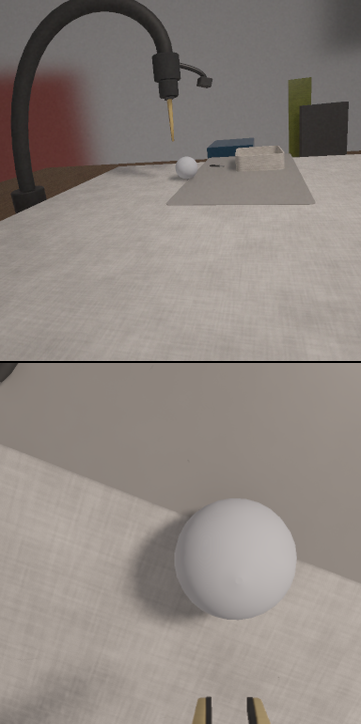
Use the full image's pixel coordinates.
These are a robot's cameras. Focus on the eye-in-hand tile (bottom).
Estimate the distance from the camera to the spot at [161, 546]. 270 mm
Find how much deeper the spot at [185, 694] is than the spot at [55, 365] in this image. 56 mm
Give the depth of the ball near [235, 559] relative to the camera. 199 mm
